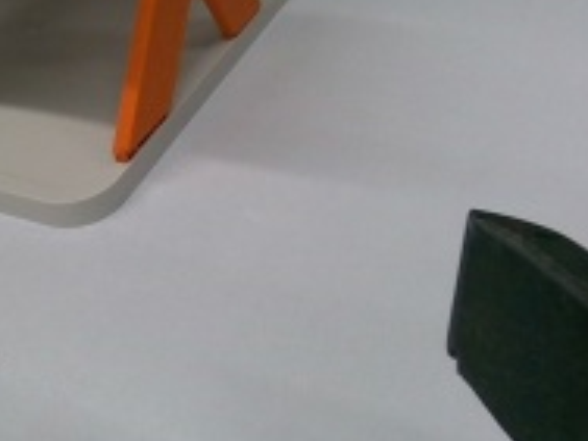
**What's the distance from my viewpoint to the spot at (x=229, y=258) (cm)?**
24.0

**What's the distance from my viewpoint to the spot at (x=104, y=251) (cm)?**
24.2

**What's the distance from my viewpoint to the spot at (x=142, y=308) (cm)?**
22.1

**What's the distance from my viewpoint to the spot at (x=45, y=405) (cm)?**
19.2

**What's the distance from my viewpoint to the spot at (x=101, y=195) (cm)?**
25.1

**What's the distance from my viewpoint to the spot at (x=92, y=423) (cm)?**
18.9

